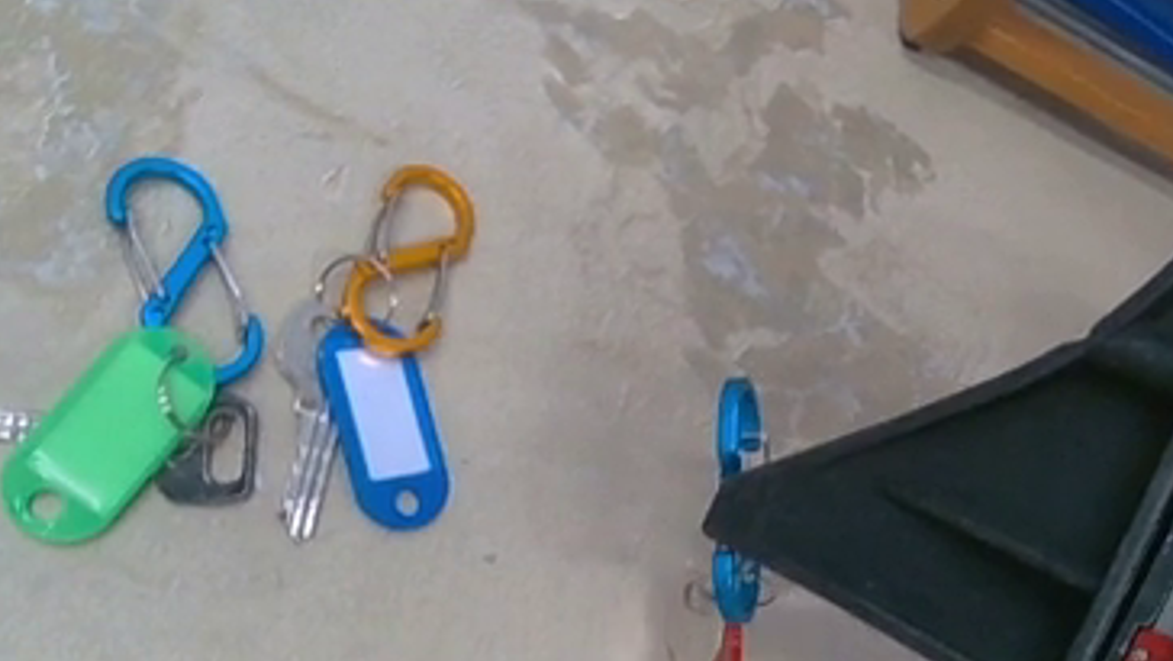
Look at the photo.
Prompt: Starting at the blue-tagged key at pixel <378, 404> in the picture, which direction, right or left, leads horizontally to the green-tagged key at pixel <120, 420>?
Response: Left.

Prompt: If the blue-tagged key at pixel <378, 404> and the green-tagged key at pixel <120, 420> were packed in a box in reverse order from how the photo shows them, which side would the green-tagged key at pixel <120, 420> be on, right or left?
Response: Right.

